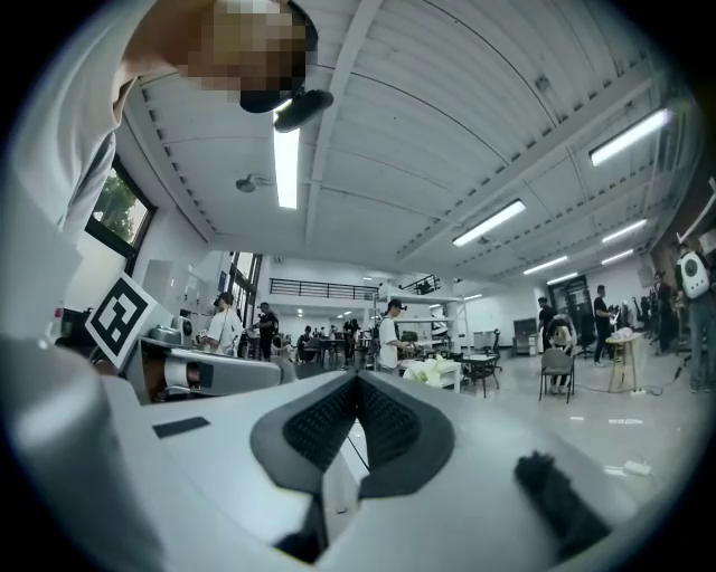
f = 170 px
[INFO] more distant: the spot at x=318, y=159 or the spot at x=241, y=213: The spot at x=241, y=213
[INFO] the spot at x=326, y=278 camera distance: 533 centimeters
[INFO] farther object (the spot at x=500, y=257 | the spot at x=228, y=390): The spot at x=500, y=257
[INFO] farther of the spot at x=303, y=215 and the spot at x=479, y=179: The spot at x=303, y=215
[INFO] estimated 3D distance, the spot at x=326, y=278 to the spot at x=318, y=159: 419 centimeters
[INFO] straight-line distance the spot at x=500, y=257 to the spot at x=228, y=390: 507 centimeters
